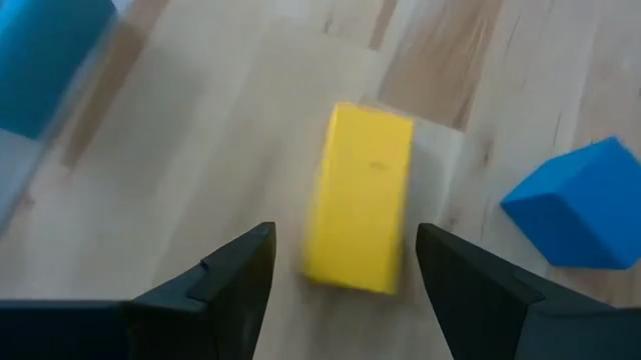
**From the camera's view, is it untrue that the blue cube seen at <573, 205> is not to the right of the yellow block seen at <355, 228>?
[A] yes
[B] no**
A

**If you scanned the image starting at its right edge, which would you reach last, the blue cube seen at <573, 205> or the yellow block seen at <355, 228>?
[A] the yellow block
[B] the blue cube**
A

